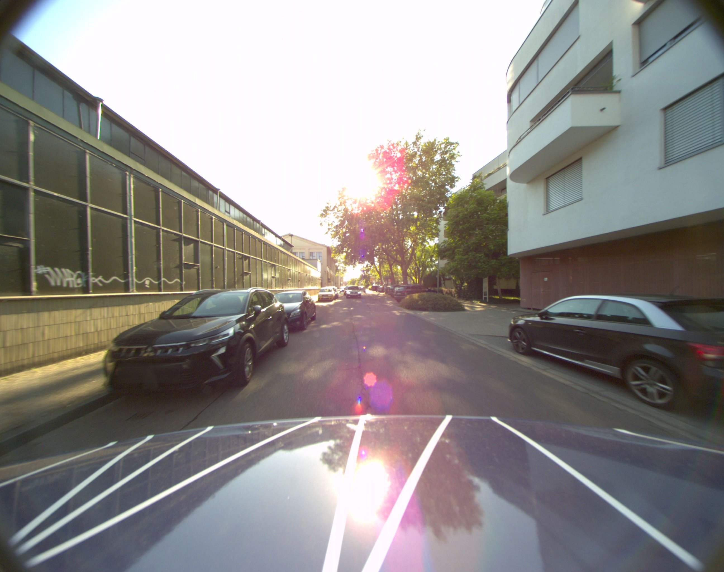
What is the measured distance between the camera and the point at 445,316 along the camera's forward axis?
1393 cm

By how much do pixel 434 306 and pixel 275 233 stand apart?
1194 inches

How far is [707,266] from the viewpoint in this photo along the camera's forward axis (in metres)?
6.91

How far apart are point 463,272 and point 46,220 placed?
1928cm

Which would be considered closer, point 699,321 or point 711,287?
point 699,321

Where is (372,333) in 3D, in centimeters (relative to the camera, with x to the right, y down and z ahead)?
(33, 158, 912)

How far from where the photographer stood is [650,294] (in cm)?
828

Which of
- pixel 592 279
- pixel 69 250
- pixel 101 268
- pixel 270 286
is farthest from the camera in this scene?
pixel 270 286

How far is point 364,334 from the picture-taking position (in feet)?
28.1

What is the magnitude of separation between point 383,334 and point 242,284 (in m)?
8.55

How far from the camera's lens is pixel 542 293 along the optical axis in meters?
13.3

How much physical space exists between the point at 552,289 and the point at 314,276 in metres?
33.3

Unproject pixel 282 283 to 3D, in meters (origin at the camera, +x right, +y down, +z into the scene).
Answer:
(-6.74, -0.47, 21.20)

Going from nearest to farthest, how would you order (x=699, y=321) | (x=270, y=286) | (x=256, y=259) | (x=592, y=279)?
(x=699, y=321) → (x=592, y=279) → (x=256, y=259) → (x=270, y=286)

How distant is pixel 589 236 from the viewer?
8.77 m

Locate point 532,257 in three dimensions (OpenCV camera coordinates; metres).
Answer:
(9.41, -1.73, 14.18)

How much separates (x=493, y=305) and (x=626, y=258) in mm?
9656

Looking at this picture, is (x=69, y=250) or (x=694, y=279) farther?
(x=694, y=279)

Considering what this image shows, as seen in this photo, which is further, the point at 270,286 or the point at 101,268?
the point at 270,286

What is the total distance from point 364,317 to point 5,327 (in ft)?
35.6

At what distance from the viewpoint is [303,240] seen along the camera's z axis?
61.1 m

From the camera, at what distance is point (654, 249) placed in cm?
816

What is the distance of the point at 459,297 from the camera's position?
24.8m
